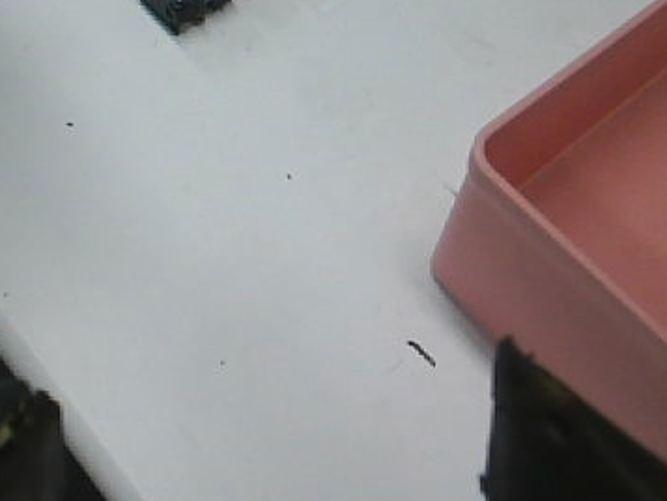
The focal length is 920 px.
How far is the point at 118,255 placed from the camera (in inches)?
15.77

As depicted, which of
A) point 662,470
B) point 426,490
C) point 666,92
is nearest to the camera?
point 662,470

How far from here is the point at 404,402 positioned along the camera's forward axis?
39.8 cm

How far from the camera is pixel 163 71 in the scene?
446 mm

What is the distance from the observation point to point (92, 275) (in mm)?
394

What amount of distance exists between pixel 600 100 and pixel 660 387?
152 millimetres

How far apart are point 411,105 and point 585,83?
102mm

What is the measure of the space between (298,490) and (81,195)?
160 mm

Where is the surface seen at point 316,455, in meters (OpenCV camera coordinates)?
(-0.007, 0.083, 0.381)

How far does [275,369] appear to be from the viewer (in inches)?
15.47

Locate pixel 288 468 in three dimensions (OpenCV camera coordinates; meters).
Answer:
(-0.018, 0.087, 0.377)

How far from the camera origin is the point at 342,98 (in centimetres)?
45.9

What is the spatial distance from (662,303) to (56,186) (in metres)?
0.278

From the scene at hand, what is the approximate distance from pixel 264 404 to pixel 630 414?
0.463 feet

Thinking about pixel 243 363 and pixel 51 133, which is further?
pixel 51 133

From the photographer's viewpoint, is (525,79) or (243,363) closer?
(243,363)

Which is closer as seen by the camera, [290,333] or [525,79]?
[290,333]

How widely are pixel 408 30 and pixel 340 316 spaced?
0.168 m

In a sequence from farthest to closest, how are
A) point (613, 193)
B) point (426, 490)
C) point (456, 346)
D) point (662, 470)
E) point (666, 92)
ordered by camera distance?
point (666, 92) → point (613, 193) → point (456, 346) → point (426, 490) → point (662, 470)

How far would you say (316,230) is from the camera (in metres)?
0.425

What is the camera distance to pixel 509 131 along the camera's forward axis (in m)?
0.355

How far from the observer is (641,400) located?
0.352 meters

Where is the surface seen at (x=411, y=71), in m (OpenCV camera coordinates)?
(0.040, -0.092, 0.474)
